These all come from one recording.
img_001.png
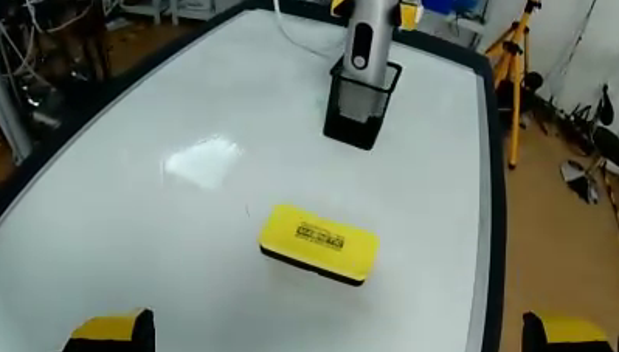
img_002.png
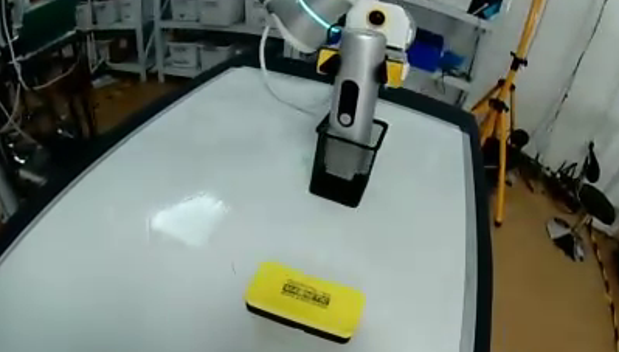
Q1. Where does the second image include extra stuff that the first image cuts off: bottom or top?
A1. top

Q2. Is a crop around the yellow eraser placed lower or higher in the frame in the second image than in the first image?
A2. lower

